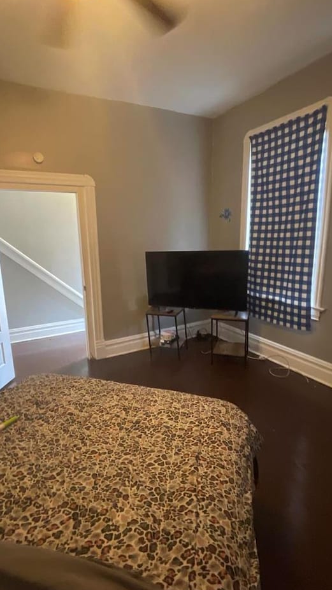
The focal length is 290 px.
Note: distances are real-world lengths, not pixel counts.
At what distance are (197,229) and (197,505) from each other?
339 cm

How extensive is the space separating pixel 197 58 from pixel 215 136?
1400 mm

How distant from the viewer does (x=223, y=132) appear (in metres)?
3.62

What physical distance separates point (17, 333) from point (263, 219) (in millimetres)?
3639

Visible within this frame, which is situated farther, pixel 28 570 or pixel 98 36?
pixel 98 36

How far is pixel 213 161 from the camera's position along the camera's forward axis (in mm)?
3820

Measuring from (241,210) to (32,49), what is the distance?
2.48 metres

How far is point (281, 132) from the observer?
9.55 feet

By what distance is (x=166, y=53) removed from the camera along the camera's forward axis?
2.29 meters

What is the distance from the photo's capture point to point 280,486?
1.73 metres

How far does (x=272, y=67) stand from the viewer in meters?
2.61

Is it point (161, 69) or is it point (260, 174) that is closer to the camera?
point (161, 69)

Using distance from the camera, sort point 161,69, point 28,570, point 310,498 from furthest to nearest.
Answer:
point 161,69, point 310,498, point 28,570

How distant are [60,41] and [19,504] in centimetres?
276

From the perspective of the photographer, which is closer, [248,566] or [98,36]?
[248,566]

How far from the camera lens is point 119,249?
339cm

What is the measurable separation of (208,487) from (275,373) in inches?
89.9

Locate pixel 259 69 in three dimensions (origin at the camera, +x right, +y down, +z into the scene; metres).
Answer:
(0.83, -2.02, 2.63)

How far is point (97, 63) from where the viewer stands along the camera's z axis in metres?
2.39

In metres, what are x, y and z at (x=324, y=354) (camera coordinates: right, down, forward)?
(1.50, 0.57, 2.82)

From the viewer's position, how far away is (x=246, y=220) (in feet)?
11.3

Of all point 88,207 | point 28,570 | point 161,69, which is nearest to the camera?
point 28,570

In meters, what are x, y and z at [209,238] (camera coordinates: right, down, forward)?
(0.59, -0.79, 4.04)
